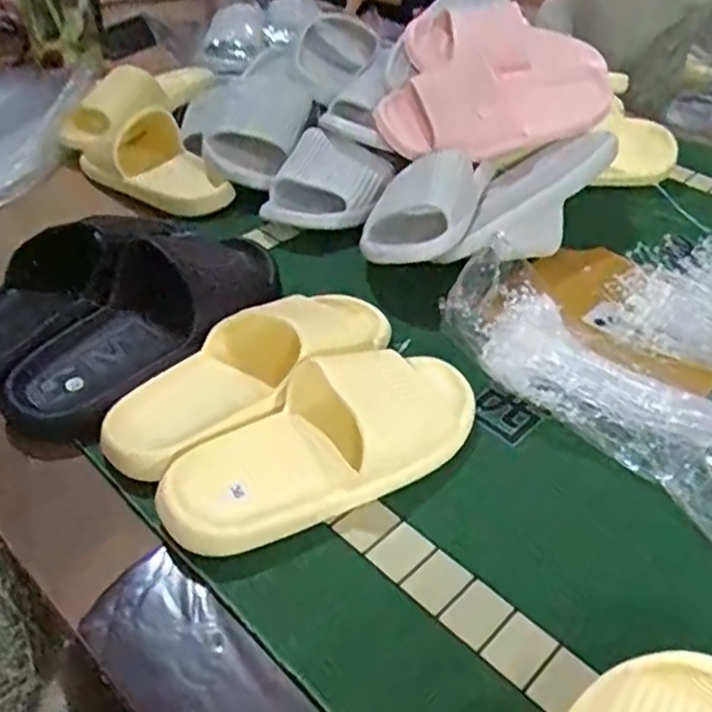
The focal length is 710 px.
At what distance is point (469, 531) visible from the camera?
0.484m

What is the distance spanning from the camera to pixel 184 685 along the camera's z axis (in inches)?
15.47

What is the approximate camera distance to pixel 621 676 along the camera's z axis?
1.219ft

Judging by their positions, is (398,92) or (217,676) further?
(398,92)

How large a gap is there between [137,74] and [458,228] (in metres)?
0.615

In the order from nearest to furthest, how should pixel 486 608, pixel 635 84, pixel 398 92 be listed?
pixel 486 608
pixel 398 92
pixel 635 84

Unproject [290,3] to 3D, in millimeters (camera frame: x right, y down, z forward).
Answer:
(-109, -589, 1182)

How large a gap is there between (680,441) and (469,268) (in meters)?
0.209

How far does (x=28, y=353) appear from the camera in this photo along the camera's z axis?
563 mm

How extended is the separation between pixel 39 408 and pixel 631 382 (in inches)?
17.80

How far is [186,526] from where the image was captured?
1.455 ft

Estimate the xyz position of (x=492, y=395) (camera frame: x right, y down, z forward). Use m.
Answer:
(0.114, 0.033, 0.591)

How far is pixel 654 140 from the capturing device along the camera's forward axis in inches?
33.13

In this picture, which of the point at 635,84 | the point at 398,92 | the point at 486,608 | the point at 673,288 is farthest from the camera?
the point at 635,84

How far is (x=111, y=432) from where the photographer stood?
52.2cm

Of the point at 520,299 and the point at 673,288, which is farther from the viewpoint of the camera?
the point at 673,288

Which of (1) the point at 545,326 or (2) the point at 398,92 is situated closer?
(1) the point at 545,326

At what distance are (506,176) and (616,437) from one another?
0.373 m

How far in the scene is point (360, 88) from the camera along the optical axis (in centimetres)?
88.9

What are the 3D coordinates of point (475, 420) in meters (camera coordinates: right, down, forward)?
(0.093, 0.050, 0.553)

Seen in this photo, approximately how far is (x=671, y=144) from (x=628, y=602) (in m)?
0.615

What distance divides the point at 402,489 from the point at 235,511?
0.385 ft

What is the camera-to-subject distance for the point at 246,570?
1.471 feet
